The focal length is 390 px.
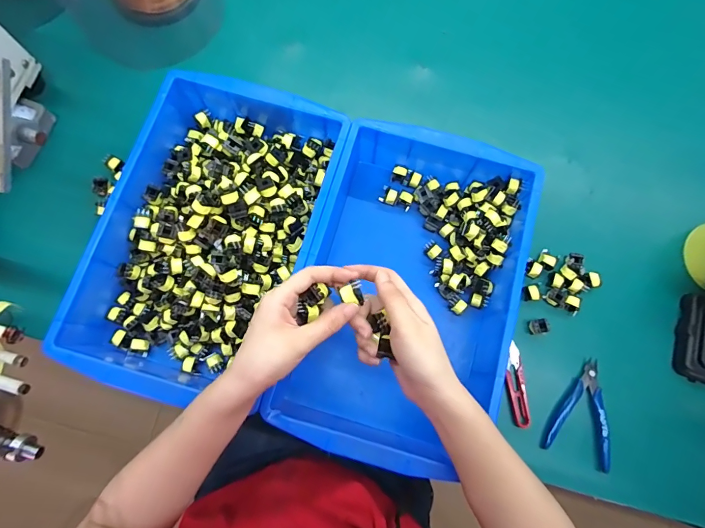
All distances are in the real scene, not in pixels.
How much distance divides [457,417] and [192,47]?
622 mm

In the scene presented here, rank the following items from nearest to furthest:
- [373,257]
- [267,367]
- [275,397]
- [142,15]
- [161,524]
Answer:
[267,367] → [161,524] → [275,397] → [373,257] → [142,15]

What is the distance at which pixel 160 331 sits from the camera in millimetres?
471

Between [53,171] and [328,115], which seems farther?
[53,171]

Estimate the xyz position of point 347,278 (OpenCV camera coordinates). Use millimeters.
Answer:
(-5, 13, 352)

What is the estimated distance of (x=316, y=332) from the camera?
328 millimetres

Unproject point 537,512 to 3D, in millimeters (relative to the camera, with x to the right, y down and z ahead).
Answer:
(157, 211, 334)

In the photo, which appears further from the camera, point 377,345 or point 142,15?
point 142,15

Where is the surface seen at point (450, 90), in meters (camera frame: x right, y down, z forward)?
(0.177, -0.314, 0.711)

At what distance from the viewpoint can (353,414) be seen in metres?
0.471

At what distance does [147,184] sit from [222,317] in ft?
0.626

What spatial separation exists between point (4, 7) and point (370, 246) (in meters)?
0.640

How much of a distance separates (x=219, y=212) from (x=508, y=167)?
0.344m

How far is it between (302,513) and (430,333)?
0.233 meters

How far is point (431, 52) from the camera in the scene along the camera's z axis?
704 mm

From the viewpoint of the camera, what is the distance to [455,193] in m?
0.498

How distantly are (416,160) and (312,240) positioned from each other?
194mm

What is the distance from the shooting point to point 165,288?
1.473 feet

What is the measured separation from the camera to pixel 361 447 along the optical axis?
0.394 meters

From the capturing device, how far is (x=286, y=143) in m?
0.495

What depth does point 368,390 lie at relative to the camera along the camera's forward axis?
0.480m

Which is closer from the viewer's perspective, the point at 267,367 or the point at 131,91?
the point at 267,367

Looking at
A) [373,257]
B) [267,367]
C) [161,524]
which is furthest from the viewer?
[373,257]
